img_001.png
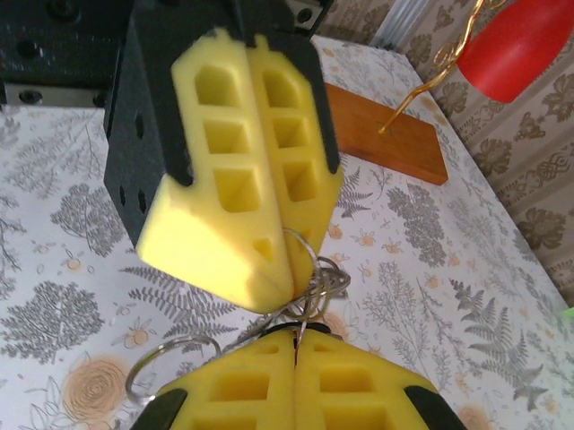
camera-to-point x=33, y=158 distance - 31.4 centimetres
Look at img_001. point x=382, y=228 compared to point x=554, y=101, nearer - Point x=382, y=228
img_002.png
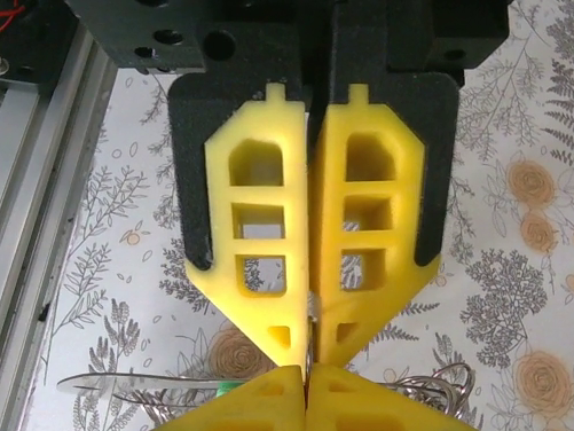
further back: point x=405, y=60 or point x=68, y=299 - Point x=68, y=299
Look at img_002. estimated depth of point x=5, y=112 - 30.5 centimetres
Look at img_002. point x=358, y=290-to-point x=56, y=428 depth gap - 14.2 centimetres
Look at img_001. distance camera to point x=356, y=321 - 35.1 centimetres
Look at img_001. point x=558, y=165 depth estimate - 51.1 centimetres
